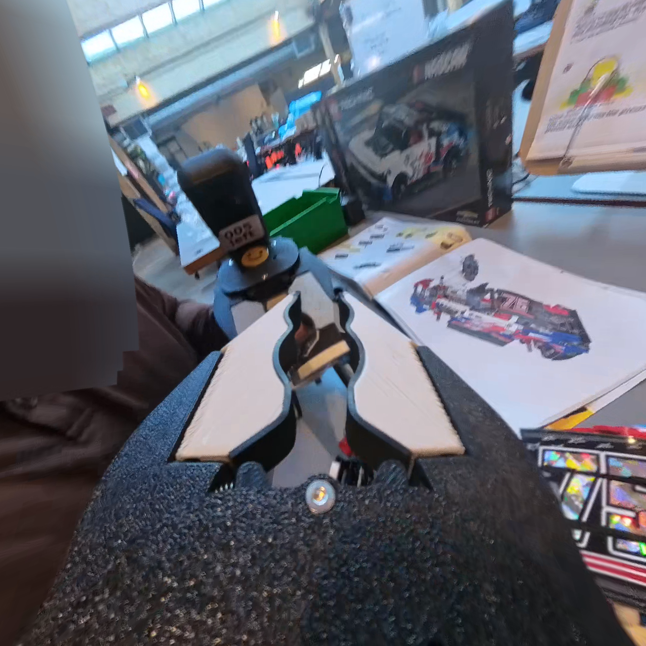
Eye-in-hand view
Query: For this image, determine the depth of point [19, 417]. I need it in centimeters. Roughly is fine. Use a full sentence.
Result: The picture puts point [19, 417] at a depth of 19 cm.
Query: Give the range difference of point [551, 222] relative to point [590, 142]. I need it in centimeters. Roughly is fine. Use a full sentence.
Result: The distance from the camera to point [551, 222] exceeds that to point [590, 142] by 6 cm.
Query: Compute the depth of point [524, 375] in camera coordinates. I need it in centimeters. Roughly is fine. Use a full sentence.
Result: Point [524, 375] lies at roughly 25 cm from the camera.
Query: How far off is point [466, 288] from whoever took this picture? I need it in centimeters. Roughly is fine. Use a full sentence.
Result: The camera depth at point [466, 288] is 36 cm.
